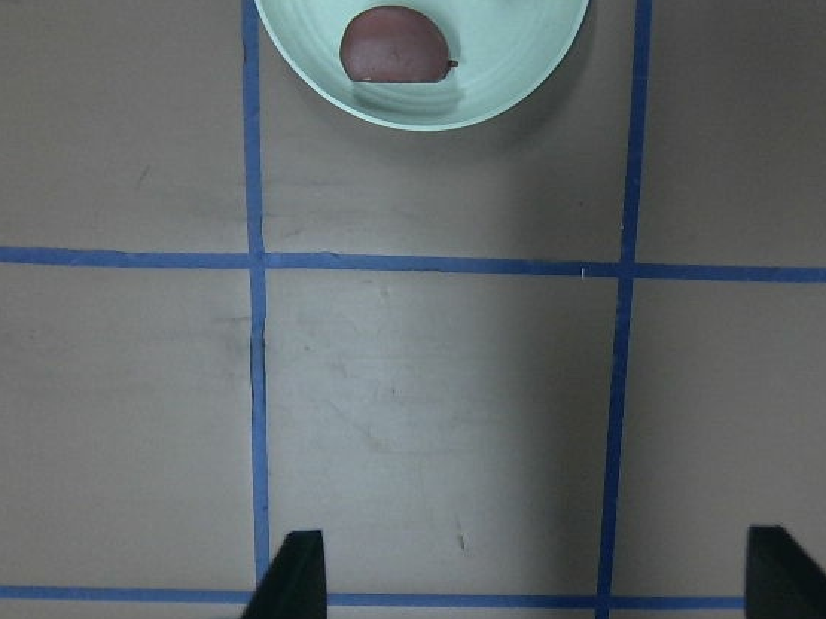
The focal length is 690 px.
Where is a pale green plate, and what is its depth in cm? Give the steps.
Pixel: (508, 18)
Opposite edges: (270, 34), (576, 34)
Apparent size = 576 - 270 = 306 px
Real size ≈ 17.9 cm
Distance from the camera = focal length × real size / apparent size = 690 × 17.9 / 306 = 40.4 cm
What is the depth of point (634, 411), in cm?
47.3
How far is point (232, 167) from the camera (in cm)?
43.8
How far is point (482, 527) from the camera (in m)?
0.484
